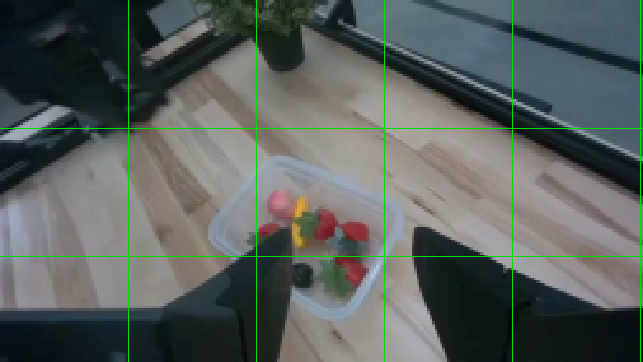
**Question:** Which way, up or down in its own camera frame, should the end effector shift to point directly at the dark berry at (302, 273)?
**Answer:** Down

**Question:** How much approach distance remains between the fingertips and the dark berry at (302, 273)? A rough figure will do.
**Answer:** 17 centimeters

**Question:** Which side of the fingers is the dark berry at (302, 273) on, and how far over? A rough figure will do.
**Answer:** Left by 3 centimeters

